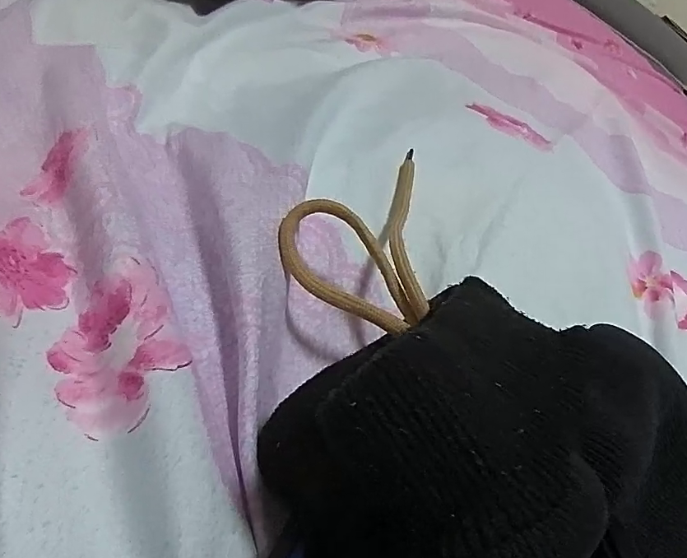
Say the depth of pixel <68, 85>. (Unit: centimeters) Say it as you would aloud. Twenty centimetres.
Does pixel <543, 535> appear closer to the camera than pixel <78, 394> in this picture? Return a boolean. True
which of pixel <591, 58> and pixel <218, 528> does the camera see from farther away Pixel <591, 58>.
Is the distance from the camera to pixel <378, 47> greater than the distance to pixel <124, 249>? Return a boolean. True
Report the point-to-point distance between pixel <591, 58> and pixel <124, 249>. (Unit: centimeters) Say it as you would aloud. One hundred twenty-nine centimetres.
